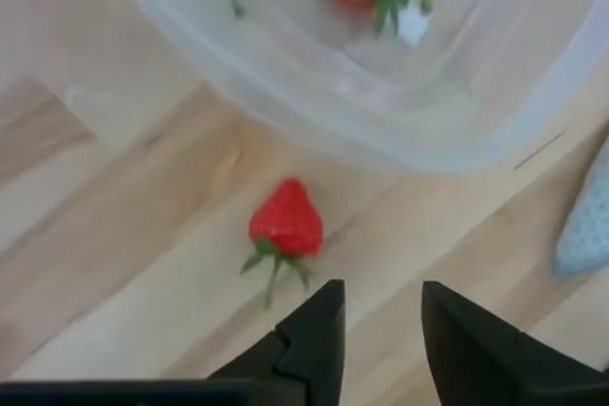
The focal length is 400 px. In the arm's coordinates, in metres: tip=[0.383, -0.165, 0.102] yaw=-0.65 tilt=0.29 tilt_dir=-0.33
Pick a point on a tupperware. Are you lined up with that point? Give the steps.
Tupperware: at (419, 112)
Where the gripper would land: (309, 208)
Gap right in the image ~ 0.060 m
Gap up in the image ~ 0.050 m
Image right, in the arm's axes = (cos(yaw), sin(yaw)) = (cos(-0.65), sin(-0.65)) = (0.796, -0.605)
Image up, in the arm's axes = (-sin(yaw), cos(yaw)) = (0.605, 0.796)
Move = gap right * image right + gap up * image up = 0.060 * (0.796, -0.605) + 0.050 * (0.605, 0.796) = (0.078, 0.004) m
Goal = tip + move = (0.383, -0.165) + (0.078, 0.004) = (0.461, -0.161) m
Distance to move = sqrt(0.078**2 + 0.004**2) = 0.078 m
Lined up (within 0.02 m)? 0.078 >= 0.02, so no
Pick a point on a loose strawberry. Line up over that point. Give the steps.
Loose strawberry: at (285, 224)
Where the gripper would land: (309, 208)
Gap right in the image ~ -0.016 m
Gap up in the image ~ -0.002 m
Image right, in the arm's axes = (cos(yaw), sin(yaw)) = (cos(-0.65), sin(-0.65)) = (0.796, -0.605)
Image up, in the arm's axes = (-sin(yaw), cos(yaw)) = (0.605, 0.796)
Move = gap right * image right + gap up * image up = -0.016 * (0.796, -0.605) + (-0.002) * (0.605, 0.796) = (-0.014, 0.008) m
Goal = tip + move = (0.383, -0.165) + (-0.014, 0.008) = (0.369, -0.157) m
Distance to move = sqrt((-0.014)**2 + 0.008**2) = 0.016 m
Lined up to begin with (within 0.02 m)? 0.016 < 0.02, so yes
